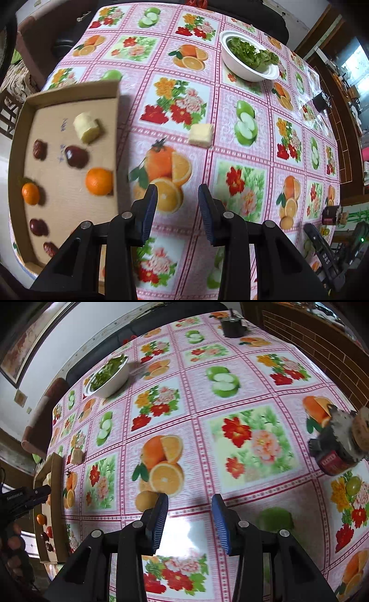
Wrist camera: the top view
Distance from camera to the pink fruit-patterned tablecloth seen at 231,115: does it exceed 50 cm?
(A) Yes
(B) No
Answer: B
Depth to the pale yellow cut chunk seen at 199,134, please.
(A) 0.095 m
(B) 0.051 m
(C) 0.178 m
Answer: C
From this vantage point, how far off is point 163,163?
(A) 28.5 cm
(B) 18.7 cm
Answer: B
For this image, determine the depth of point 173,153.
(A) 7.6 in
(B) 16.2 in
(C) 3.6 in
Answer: A
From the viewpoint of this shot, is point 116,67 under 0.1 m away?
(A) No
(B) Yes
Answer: A
